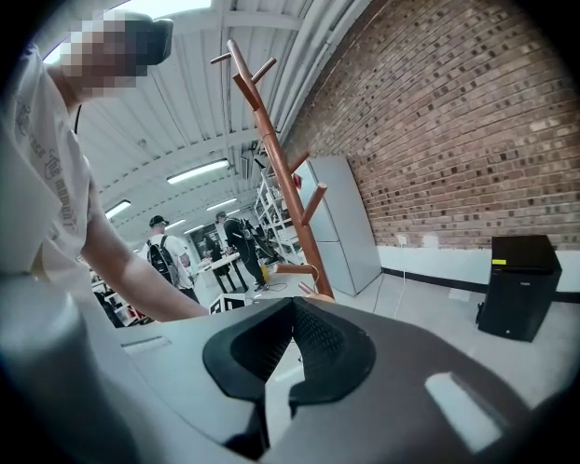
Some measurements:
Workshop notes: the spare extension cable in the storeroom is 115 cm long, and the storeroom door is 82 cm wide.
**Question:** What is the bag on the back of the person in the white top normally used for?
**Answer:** It is a backpack, used for carrying belongings on the back.

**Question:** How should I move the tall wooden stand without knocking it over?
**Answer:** Hold it by its main upright pole rather than by a peg, and keep it upright as you move it.

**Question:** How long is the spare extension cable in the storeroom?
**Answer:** 115 cm

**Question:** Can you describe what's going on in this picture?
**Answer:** A gripper with dark, textured jaws is in the foreground of a bright indoor workspace, with a person in a light shirt standing close by on the left. Behind it are a wooden stand with pegs, a tall pale cabinet or fridge and a brick wall with a small black appliance in front of it. More people stand near tables and shelves in the background.

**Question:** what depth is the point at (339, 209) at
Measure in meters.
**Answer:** 1.31

